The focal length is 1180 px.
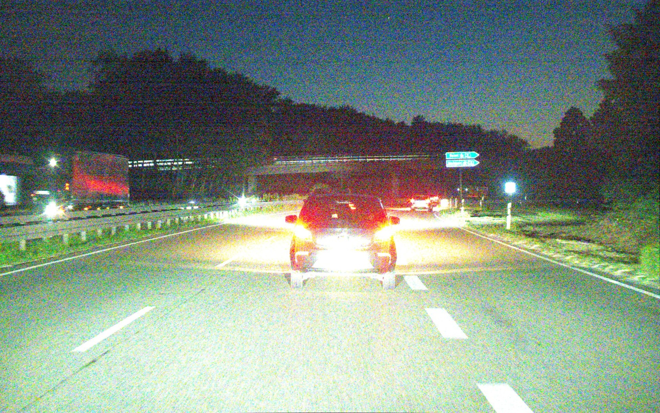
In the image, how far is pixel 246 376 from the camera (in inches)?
383

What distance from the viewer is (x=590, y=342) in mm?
12247

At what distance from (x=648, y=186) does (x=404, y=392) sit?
918 inches

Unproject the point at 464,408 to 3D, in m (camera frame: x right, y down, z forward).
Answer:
(0.98, 1.46, 8.42)

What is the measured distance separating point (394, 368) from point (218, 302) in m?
6.07

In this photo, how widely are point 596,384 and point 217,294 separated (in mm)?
8519

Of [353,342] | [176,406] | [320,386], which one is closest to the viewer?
[176,406]

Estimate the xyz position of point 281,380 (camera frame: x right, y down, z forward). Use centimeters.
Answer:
(-37, 143, 956)

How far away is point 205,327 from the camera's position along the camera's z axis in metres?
13.1

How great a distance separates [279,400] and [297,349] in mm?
2685

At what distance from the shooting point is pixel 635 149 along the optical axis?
3036 centimetres

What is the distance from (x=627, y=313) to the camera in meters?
15.0

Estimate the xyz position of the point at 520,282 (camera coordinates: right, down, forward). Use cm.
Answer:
(327, 134, 2001)

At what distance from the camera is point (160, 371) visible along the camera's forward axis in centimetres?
988

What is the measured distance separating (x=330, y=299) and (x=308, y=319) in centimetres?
261

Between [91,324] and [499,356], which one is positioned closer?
[499,356]

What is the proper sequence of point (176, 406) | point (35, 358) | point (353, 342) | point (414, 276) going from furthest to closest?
1. point (414, 276)
2. point (353, 342)
3. point (35, 358)
4. point (176, 406)

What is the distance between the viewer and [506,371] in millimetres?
10187

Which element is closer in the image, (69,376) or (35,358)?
(69,376)

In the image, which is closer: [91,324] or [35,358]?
[35,358]

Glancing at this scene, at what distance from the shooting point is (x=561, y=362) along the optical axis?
10.7m

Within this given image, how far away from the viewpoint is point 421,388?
9.29 meters

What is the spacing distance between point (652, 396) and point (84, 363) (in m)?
4.77
